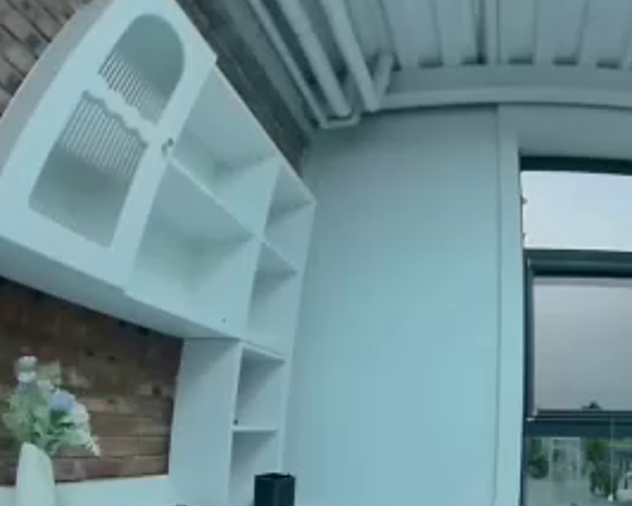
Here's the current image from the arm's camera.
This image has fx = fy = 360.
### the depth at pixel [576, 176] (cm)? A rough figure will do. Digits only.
174

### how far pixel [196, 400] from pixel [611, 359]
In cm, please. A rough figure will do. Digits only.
180

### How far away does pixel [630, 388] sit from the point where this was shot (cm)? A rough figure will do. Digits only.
119

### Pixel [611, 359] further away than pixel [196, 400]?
yes

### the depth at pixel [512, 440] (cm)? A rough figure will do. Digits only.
106

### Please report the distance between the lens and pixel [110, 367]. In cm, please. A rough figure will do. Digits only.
97

